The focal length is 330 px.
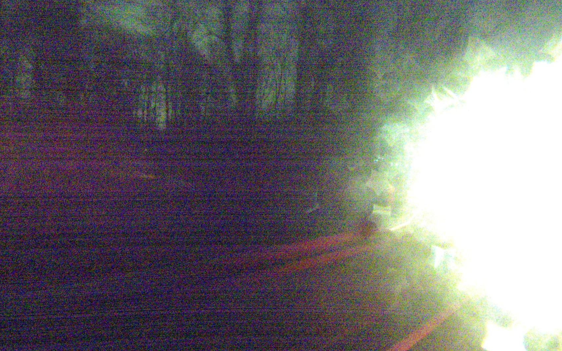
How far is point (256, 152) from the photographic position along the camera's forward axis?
9048mm

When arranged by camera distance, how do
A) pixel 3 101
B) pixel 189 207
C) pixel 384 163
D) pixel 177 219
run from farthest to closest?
pixel 189 207, pixel 177 219, pixel 384 163, pixel 3 101

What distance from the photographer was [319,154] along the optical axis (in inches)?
423

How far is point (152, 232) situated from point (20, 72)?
8.39m

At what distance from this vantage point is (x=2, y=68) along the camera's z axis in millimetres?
6876

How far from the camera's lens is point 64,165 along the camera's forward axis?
777 centimetres

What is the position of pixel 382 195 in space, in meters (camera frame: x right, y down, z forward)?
(3.38, 0.63, 11.03)

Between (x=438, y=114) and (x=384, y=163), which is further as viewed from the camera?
(x=438, y=114)

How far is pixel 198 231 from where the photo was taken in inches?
553

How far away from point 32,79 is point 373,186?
33.4 ft

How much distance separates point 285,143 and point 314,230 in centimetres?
898

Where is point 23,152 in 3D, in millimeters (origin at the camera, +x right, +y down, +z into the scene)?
(-6065, -510, 7550)

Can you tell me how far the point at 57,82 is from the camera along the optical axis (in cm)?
798

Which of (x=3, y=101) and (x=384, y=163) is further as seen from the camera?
(x=384, y=163)

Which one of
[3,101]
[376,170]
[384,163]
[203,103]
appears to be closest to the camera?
[3,101]

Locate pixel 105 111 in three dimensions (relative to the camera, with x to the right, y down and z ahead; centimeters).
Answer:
(-605, -211, 1111)

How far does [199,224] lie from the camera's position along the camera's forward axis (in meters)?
17.4

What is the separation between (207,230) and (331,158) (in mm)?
8639

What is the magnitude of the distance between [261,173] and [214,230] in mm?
7016

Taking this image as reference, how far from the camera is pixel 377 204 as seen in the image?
422 inches

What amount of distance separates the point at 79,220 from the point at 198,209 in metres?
10.8

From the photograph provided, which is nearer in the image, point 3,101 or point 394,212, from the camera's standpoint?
point 3,101

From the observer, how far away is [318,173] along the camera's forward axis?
361 inches
